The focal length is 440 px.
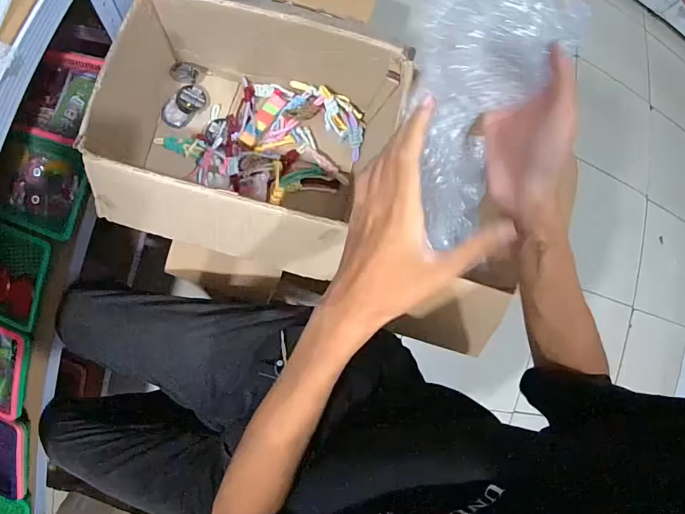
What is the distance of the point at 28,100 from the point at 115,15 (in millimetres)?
226

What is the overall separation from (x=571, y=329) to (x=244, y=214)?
33.4cm

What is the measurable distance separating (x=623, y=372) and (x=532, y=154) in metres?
1.31

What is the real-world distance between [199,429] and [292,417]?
0.896 ft

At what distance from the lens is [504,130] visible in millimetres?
310

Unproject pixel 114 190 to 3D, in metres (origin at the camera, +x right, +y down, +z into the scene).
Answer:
(-0.259, -0.071, 0.440)

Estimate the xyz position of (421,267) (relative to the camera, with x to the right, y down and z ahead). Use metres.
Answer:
(0.054, 0.008, 0.295)

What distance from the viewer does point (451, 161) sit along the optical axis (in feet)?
1.07

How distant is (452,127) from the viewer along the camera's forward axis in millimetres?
316

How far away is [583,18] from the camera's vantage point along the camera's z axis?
0.862 ft

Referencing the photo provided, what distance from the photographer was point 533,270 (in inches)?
12.85

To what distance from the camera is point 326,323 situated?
31.7 cm

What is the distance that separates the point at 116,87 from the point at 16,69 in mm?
165

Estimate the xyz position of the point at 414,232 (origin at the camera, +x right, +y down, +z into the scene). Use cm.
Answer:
(4.8, -1.6, 28.6)

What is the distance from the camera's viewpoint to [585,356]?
34.0 centimetres

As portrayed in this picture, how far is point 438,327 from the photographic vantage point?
23.25 inches

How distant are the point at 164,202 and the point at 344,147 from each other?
29.0cm

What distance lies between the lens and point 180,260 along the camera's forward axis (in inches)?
23.63
